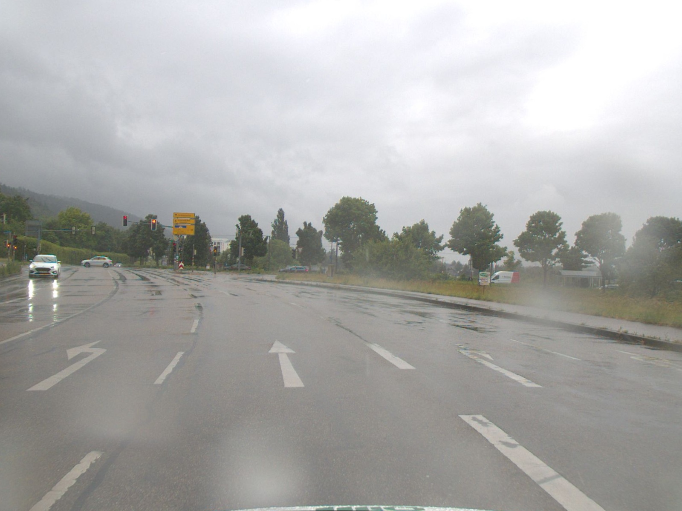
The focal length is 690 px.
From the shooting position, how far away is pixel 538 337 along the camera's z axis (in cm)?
1647

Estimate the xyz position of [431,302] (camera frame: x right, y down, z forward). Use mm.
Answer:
(3890, 1931, 29608)

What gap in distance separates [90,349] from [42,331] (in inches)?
144

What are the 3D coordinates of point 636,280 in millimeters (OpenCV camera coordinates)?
(26059, 2092, 61042)

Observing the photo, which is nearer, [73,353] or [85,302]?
[73,353]

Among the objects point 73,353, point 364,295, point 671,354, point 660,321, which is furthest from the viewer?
point 364,295

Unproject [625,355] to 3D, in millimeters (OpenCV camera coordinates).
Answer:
(5521, 1852, 13440)

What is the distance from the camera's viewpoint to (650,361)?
1266 centimetres

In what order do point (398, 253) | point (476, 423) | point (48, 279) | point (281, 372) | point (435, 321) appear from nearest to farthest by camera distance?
point (476, 423) < point (281, 372) < point (435, 321) < point (48, 279) < point (398, 253)

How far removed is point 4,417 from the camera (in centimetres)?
702

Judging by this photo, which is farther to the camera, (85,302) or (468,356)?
(85,302)

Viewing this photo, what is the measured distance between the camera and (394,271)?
71804 millimetres

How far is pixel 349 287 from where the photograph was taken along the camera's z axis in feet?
156

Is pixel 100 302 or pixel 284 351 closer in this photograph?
pixel 284 351

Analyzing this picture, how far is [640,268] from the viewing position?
2521 inches

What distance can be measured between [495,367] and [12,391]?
6.99 m

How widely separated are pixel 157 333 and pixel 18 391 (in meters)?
6.55

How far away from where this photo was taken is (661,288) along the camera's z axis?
2404 inches

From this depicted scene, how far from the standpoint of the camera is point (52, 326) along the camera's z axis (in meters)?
16.3

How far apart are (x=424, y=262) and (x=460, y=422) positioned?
67.8 meters

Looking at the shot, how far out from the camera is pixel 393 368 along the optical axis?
1048 centimetres

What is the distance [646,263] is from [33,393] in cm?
6065

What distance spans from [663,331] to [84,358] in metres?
13.9
